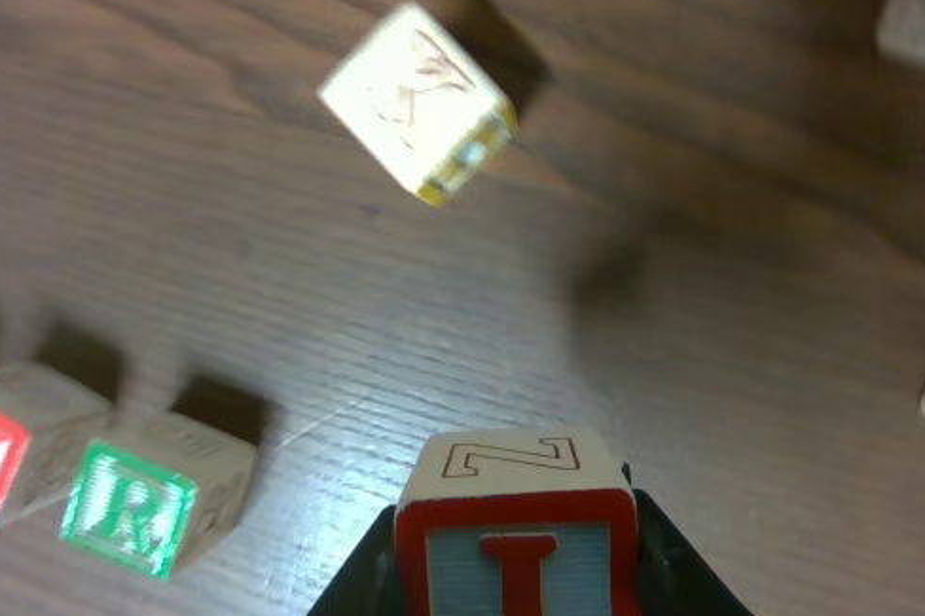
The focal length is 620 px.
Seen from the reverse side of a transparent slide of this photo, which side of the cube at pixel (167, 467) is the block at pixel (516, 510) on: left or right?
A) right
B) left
B) left
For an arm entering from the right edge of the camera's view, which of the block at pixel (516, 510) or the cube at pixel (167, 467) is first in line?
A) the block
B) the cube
A) the block
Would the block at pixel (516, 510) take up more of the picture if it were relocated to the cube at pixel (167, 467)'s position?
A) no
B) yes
A) no
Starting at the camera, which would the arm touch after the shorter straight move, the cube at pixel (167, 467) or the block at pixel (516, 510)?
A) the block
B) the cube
A) the block
